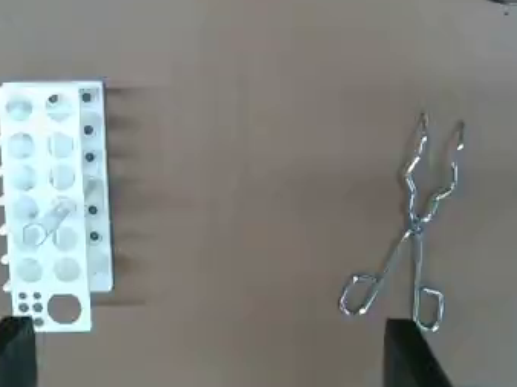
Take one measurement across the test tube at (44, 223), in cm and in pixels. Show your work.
Actual size ≈ 5.7 cm
Edges: (24, 243), (69, 199)
Apparent size = sqrt((69 - 24)^2 + (243 - 199)^2) = 63 px
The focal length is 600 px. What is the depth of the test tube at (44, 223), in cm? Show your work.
Depth = focal length * actual size / apparent size = 600 * 5.7 / 63 = 54.3 cm
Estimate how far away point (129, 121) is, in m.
0.60
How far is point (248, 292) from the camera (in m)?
0.63
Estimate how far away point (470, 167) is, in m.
0.61
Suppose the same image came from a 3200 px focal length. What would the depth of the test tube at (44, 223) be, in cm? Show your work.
Depth = focal length * actual size / apparent size = 3200 * 5.7 / 63 = 289.5 cm
